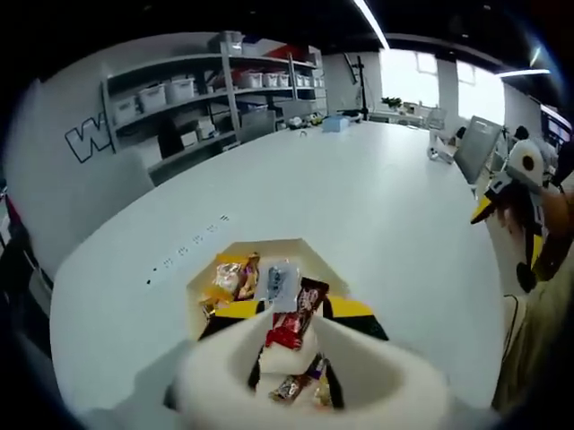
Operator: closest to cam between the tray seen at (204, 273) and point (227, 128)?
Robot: the tray seen at (204, 273)
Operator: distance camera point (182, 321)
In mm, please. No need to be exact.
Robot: 210 mm
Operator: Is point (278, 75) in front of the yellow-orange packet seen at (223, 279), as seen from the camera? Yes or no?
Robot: no
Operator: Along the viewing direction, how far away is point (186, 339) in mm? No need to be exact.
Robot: 186 mm
